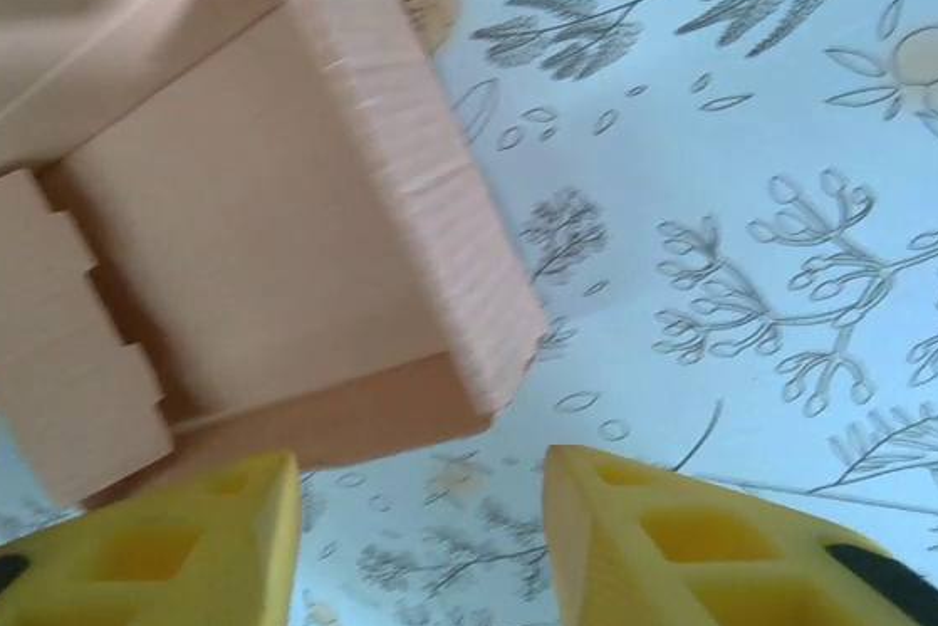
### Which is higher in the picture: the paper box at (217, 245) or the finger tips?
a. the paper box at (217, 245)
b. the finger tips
a

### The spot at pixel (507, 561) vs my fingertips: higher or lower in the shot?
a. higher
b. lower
b

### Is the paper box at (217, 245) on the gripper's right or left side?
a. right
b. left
b

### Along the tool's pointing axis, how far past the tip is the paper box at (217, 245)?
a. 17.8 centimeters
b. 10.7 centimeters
b

